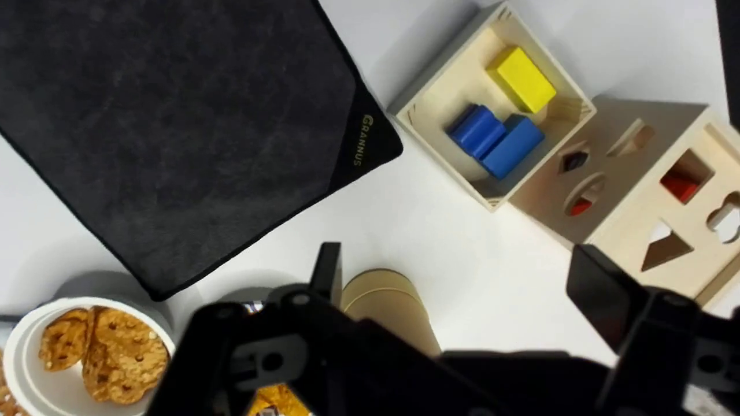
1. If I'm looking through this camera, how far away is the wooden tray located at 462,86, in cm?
42cm.
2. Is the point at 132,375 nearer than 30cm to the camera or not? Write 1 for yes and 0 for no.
0
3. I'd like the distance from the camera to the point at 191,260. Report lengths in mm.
445mm.
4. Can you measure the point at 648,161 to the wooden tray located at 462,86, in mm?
177mm.
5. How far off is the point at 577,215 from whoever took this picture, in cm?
36cm.
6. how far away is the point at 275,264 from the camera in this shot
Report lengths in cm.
46cm.
